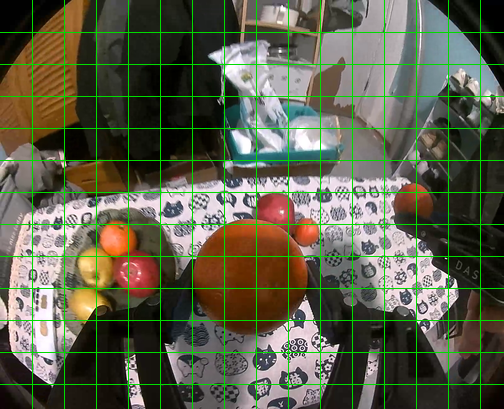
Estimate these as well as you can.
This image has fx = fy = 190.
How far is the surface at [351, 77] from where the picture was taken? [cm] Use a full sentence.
In this image, the depth of the surface at [351, 77] is roughly 124.0 cm.

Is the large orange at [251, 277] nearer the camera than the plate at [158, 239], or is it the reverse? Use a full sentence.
Of the large orange at [251, 277] and the plate at [158, 239], the camera is closer to the large orange.

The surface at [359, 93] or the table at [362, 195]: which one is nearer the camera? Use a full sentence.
Looking at the surface at [359, 93] and the table at [362, 195], what sits nearer the lens is the table at [362, 195].

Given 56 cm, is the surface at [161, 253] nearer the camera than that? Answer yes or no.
yes

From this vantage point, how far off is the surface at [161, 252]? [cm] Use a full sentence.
Along the camera's viewing axis, the surface at [161, 252] is 27.2 cm out.

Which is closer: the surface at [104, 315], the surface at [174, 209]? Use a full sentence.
Between the surface at [104, 315] and the surface at [174, 209], the one that comes first in depth is the surface at [104, 315].

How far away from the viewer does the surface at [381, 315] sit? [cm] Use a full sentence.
Relative to the camera, the surface at [381, 315] sits at a depth of 6.2 cm.

